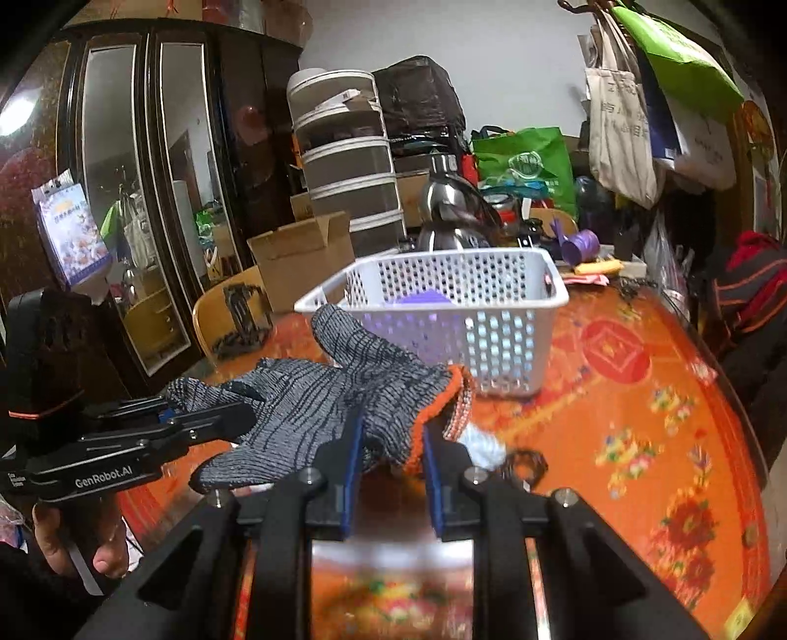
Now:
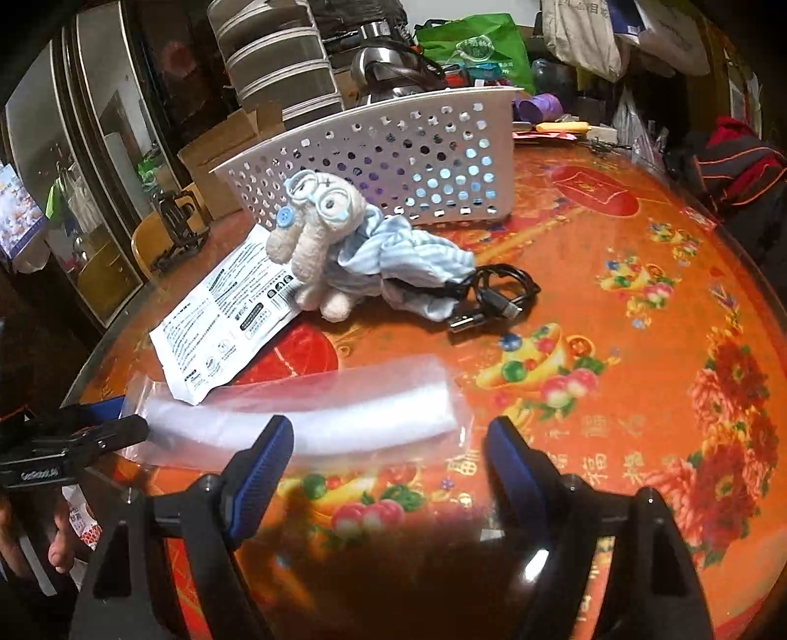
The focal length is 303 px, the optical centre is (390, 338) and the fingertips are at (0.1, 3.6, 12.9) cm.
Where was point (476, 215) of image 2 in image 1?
[513, 391]
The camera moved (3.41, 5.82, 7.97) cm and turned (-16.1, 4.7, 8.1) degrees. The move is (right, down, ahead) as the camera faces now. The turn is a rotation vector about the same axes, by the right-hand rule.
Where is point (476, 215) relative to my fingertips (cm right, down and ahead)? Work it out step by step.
In image 1: (513, 391)
Lens distortion: too large to triangulate
Depth by eye ≈ 23.9 cm
Right of the camera ≈ 7.5 cm
Down from the camera ≈ -10.6 cm
From the fingertips = (right, down, depth) − fingertips = (7.5, -10.6, 23.9) − (0.1, 3.6, 12.9) = (7.4, -14.2, 11.0) cm
Between the fingers? no
